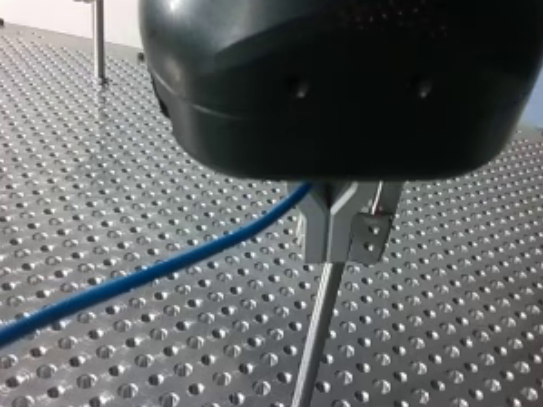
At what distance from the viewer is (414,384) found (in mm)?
285

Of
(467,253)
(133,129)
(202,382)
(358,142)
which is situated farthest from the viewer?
(133,129)

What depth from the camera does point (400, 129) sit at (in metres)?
0.087

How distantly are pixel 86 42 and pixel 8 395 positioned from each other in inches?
23.55

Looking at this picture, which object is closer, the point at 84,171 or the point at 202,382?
the point at 202,382

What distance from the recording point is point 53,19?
2.590ft

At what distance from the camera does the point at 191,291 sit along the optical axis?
328mm

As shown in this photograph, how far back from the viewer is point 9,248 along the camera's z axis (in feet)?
1.116

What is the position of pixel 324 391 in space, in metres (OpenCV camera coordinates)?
(0.027, 0.096, 0.277)

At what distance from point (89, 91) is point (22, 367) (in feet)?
1.288

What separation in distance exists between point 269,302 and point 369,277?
0.077 metres

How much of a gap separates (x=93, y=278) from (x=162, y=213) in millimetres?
90

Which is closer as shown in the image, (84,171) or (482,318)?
(482,318)

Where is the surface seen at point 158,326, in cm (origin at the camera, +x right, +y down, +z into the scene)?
(-6.1, 6.6, 29.8)

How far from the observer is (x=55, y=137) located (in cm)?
48.4

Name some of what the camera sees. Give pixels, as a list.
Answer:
- thin post (307, 347)
- blue cable (104, 289)

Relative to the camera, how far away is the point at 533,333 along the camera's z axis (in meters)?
0.336

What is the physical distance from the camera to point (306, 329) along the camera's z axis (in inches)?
12.23
